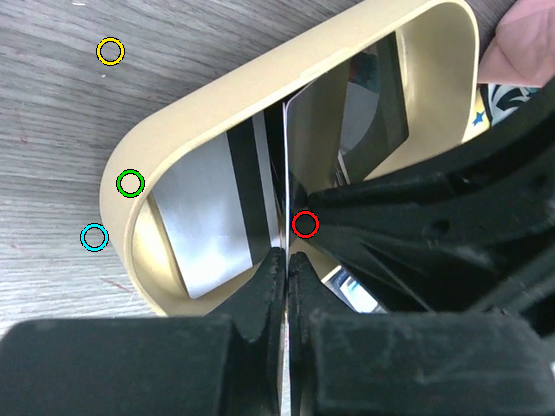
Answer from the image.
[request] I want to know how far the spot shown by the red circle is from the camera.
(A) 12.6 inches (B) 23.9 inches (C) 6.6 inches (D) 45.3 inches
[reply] (C) 6.6 inches
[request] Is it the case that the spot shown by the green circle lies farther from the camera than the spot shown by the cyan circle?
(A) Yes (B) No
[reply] (B) No
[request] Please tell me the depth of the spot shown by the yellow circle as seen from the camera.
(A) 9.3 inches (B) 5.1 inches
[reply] (B) 5.1 inches
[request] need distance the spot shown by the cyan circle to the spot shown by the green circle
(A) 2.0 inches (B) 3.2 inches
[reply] (A) 2.0 inches
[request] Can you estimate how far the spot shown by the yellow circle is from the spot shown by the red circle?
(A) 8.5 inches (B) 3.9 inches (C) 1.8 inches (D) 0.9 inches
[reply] (B) 3.9 inches
